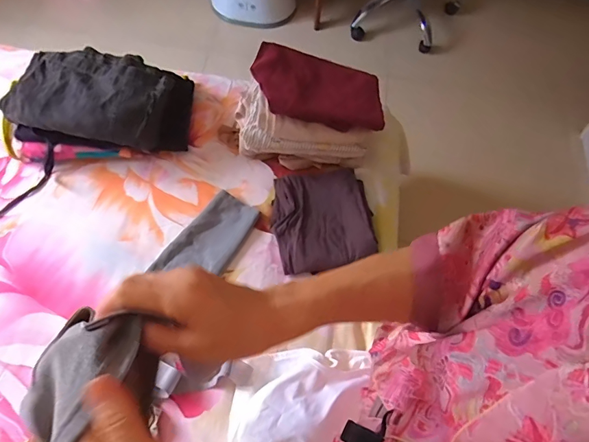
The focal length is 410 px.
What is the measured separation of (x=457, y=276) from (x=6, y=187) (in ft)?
3.090

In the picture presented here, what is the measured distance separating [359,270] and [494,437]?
16.3 cm

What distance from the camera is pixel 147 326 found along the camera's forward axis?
296 millimetres

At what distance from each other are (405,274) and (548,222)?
0.121 m

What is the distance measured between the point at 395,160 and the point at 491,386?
0.783 m

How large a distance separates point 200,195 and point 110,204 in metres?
0.186

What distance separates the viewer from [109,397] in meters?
0.240

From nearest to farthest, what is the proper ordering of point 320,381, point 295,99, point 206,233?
point 320,381 → point 295,99 → point 206,233

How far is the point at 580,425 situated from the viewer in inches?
7.54

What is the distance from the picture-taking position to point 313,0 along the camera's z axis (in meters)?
1.865

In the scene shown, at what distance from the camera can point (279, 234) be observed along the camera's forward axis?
842mm

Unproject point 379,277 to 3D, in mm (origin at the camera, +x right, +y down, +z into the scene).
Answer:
(74, 49, 351)

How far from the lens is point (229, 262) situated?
0.839 metres

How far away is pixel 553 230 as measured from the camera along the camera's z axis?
291mm

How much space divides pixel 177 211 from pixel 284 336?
62.9 centimetres

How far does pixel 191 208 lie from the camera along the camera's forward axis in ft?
2.928

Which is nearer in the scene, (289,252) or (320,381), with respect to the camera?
(320,381)

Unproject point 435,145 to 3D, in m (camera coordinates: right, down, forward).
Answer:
(0.747, -0.403, 2.121)

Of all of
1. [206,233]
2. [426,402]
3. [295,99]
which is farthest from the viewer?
[206,233]

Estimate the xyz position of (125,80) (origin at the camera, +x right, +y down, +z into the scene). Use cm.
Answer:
(-34.5, -28.7, 86.0)

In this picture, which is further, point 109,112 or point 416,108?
point 416,108

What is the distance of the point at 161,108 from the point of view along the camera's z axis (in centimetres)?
87.0

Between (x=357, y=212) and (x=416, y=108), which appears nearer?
(x=357, y=212)
